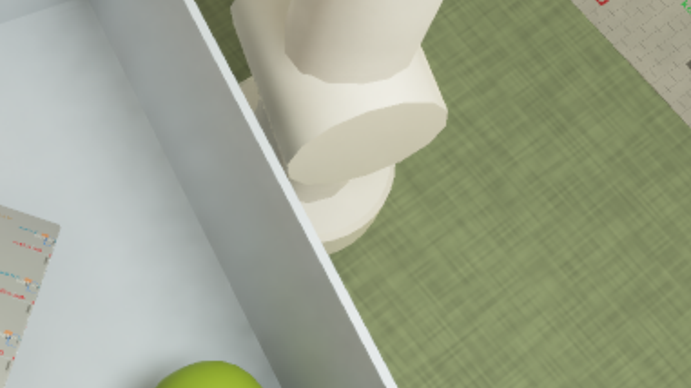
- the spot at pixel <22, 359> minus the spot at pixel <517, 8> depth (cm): -18
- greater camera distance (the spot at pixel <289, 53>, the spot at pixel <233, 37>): spot at pixel <233, 37>
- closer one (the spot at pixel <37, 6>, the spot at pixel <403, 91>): spot at pixel <403, 91>
